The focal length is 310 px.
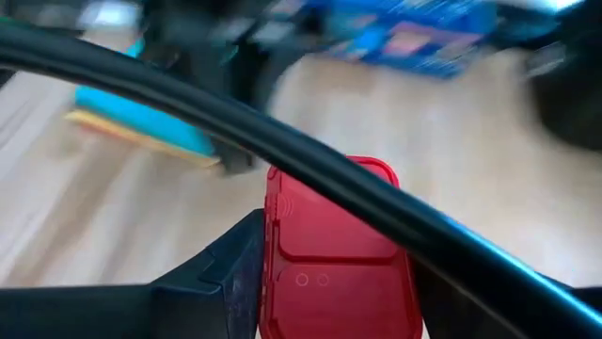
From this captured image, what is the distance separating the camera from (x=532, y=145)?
0.270 m

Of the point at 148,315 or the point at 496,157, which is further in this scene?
the point at 496,157

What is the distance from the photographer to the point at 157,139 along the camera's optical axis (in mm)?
233

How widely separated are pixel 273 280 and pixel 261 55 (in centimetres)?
12.4

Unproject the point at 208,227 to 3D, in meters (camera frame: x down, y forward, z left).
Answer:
(0.039, 0.210, 0.067)

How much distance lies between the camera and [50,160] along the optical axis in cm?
22.6

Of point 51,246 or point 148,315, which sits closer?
point 148,315

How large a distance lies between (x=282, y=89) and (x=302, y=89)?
18mm

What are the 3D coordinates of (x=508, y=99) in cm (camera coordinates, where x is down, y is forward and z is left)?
(-7.1, 29.9, -20.1)

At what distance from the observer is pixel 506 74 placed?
0.319 m

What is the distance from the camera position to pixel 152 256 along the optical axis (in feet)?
0.644

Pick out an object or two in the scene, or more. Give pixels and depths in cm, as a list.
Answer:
- red boxy tin (328, 254): 8.6 cm

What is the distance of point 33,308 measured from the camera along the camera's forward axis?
0.035 metres

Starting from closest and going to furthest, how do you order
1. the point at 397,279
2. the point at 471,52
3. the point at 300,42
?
the point at 397,279, the point at 300,42, the point at 471,52

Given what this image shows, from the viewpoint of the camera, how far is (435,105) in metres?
0.286

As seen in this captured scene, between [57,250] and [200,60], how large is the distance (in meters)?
0.160

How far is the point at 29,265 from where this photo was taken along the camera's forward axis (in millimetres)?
188

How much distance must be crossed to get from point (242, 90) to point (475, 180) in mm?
196
